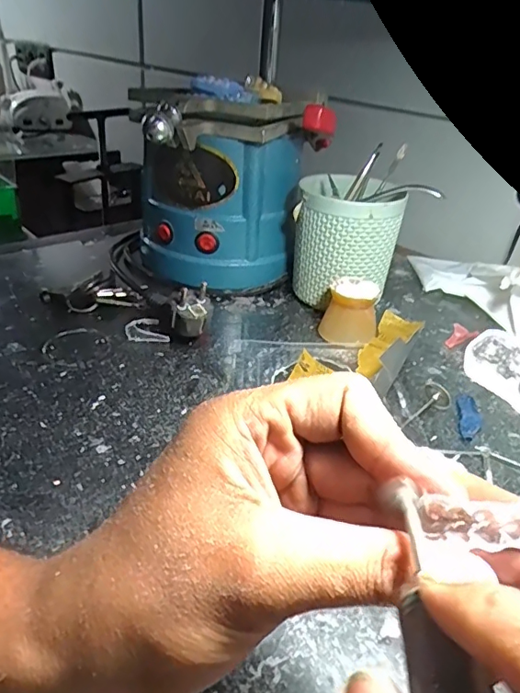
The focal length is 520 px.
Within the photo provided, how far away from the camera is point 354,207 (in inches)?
16.83

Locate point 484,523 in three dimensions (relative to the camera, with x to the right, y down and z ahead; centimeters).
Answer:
(6.6, 5.2, 15.2)

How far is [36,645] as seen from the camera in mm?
146

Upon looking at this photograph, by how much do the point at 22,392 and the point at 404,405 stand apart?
26.9 cm

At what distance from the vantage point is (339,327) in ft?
1.444

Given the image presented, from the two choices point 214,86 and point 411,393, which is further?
point 214,86

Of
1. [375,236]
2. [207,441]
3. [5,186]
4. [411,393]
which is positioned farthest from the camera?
[5,186]

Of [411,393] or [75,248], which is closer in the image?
[411,393]

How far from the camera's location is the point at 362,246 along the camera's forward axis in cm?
45.0

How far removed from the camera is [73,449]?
1.040ft

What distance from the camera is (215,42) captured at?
1077 mm

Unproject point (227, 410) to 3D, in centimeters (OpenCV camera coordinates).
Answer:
(-1.0, 2.0, 16.5)

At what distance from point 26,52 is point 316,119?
122.1cm

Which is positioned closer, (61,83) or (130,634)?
(130,634)

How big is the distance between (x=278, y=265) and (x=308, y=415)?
362mm

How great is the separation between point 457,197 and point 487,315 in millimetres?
241

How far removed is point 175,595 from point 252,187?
39.1 centimetres

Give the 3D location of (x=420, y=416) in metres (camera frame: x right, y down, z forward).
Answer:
(0.116, 0.051, 0.374)

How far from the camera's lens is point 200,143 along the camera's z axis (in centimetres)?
44.1

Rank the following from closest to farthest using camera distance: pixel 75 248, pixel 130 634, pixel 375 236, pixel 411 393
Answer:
pixel 130 634, pixel 411 393, pixel 375 236, pixel 75 248

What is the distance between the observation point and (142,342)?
1.402ft

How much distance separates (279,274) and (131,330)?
165mm

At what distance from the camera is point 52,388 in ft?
1.207
